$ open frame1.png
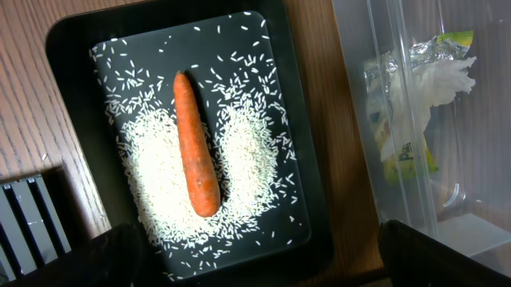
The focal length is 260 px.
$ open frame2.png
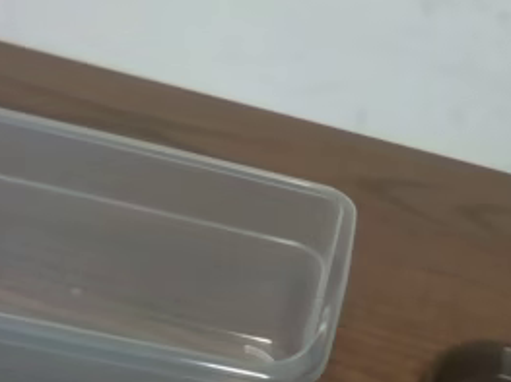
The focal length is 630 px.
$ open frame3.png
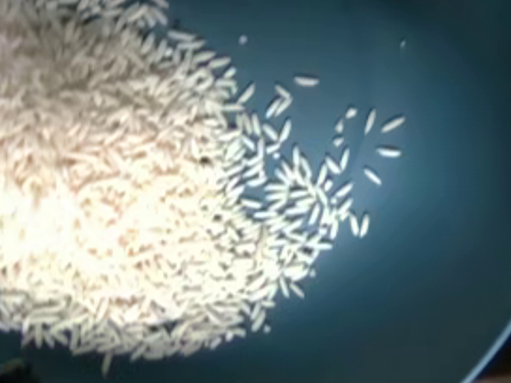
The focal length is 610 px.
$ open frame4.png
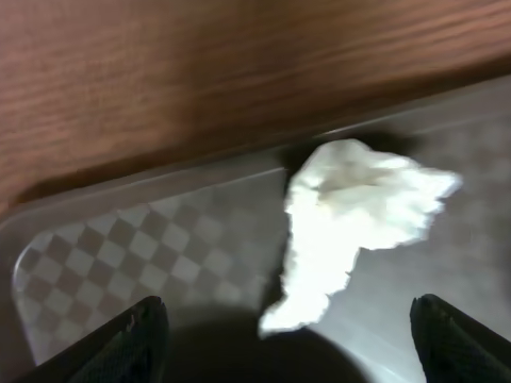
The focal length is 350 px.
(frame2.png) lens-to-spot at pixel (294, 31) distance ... 58.8 centimeters
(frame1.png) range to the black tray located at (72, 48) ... 21.6 centimeters
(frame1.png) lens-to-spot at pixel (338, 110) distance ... 26.9 centimeters
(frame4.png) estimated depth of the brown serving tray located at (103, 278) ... 18.7 centimeters
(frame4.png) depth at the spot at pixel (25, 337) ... 19.3 centimeters
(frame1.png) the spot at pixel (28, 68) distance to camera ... 22.8 centimeters
